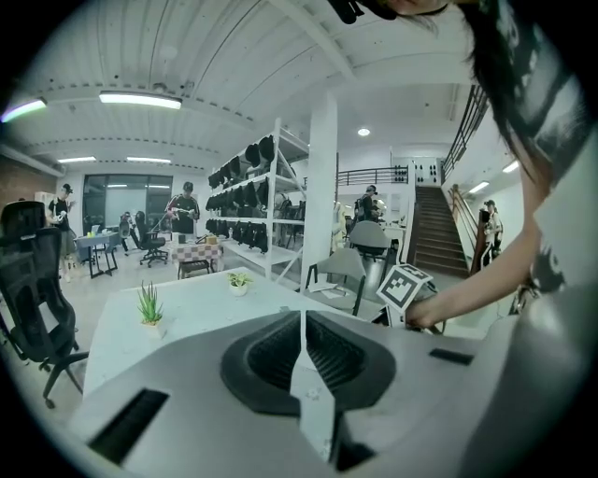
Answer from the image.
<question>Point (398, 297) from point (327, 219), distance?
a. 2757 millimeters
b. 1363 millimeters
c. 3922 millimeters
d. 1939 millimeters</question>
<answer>b</answer>
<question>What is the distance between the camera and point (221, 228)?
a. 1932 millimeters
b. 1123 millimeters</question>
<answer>a</answer>
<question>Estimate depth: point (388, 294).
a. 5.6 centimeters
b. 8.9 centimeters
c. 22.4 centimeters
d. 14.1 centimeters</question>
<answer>c</answer>
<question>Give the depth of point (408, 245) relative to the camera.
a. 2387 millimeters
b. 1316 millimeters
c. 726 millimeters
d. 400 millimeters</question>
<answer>a</answer>
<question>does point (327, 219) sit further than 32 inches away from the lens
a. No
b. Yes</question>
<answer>b</answer>
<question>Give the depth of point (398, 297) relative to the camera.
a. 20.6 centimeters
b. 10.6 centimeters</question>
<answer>a</answer>
